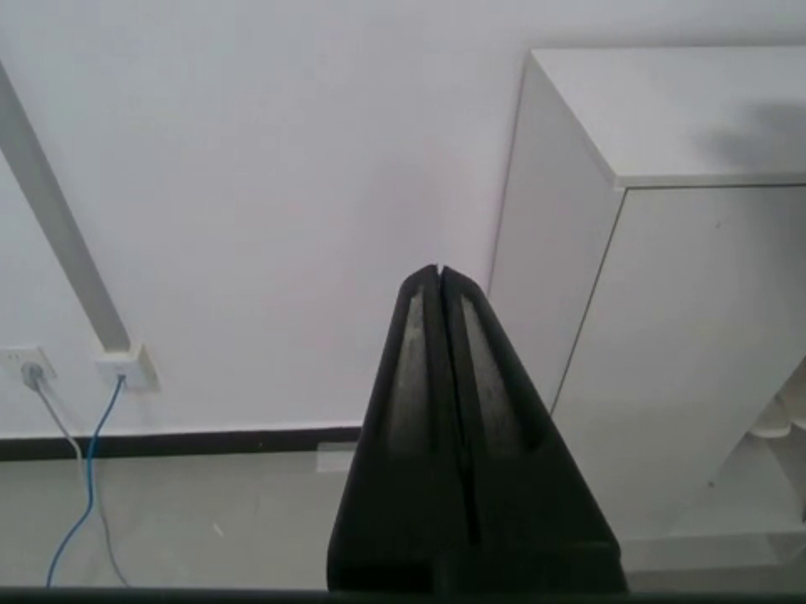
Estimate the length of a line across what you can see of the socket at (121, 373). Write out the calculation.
Actual size ~ 8.0 cm
Opposite edges: (103, 378), (152, 365)
Apparent size = sqrt((152 - 103)**2 + (378 - 365)**2) = 51 px
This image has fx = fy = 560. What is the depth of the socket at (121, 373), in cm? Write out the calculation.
Distance = focal length * actual size / apparent size = 560 * 8.0 / 51 = 87.8 cm
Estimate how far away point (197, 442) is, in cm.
103.0
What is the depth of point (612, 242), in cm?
40.8
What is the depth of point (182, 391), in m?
0.939
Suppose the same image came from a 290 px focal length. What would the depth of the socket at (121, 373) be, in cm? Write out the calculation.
Distance = focal length * actual size / apparent size = 290 * 8.0 / 51 = 45.5 cm
